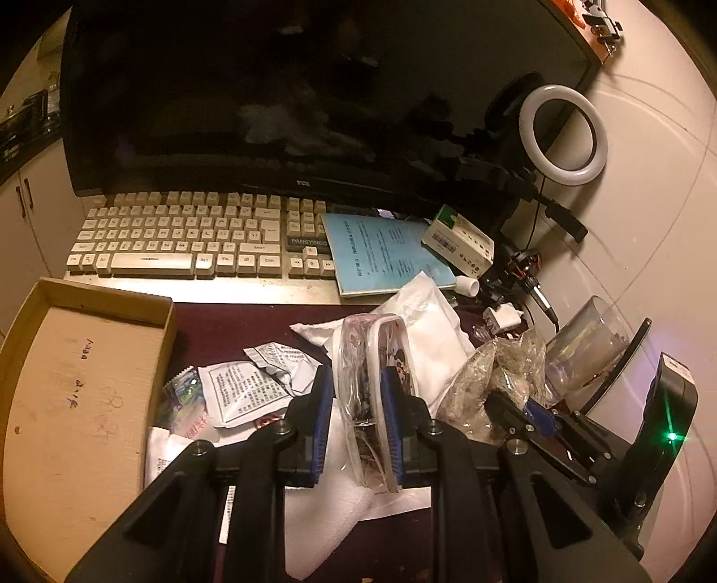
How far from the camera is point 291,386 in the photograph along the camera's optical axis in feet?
0.649

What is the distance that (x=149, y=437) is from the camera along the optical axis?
0.128 metres

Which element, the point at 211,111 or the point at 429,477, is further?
the point at 211,111

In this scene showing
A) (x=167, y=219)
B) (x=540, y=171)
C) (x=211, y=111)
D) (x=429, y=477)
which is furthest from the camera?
(x=540, y=171)

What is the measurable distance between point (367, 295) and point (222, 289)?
0.169m

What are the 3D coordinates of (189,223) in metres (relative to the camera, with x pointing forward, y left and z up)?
(0.271, 0.198, 0.092)

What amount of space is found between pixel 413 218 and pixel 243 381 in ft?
1.137

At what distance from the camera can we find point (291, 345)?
0.257 meters

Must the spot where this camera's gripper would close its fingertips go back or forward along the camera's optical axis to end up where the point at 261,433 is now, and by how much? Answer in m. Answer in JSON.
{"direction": "back", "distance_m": 0.057}

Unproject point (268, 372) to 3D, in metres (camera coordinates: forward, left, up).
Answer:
(0.195, 0.067, -0.053)

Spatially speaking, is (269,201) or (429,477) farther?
(269,201)

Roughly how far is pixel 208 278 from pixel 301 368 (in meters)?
0.150

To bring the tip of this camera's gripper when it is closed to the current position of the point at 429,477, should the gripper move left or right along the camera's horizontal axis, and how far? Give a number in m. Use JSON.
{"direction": "right", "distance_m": 0.020}

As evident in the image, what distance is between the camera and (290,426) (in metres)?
0.077

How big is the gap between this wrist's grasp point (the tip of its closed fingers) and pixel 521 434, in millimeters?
125

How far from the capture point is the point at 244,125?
0.819 feet

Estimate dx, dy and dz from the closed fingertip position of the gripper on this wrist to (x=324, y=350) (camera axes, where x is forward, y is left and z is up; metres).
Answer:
(0.127, 0.031, -0.012)

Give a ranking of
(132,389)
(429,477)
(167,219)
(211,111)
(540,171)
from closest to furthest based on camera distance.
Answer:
(429,477) < (132,389) < (211,111) < (167,219) < (540,171)

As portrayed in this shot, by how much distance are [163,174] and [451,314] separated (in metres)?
0.391

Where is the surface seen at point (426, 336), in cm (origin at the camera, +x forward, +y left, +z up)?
(26.0, -6.6, -3.3)

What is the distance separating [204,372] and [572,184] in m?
0.500

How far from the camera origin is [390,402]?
9.3 cm

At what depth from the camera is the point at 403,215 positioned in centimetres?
41.6

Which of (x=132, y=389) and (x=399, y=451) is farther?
(x=132, y=389)

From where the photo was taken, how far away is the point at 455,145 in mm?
323

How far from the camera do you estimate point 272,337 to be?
0.255 metres

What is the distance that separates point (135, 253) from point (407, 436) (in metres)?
0.314
